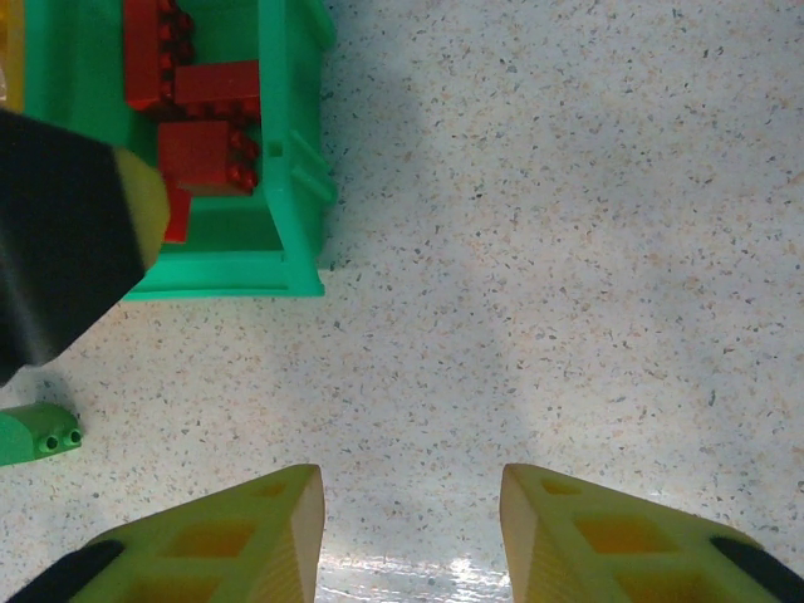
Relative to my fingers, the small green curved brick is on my left.
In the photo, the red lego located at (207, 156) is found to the left of the gripper.
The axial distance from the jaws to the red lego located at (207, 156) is nineteen centimetres.
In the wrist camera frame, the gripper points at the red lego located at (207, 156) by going up.
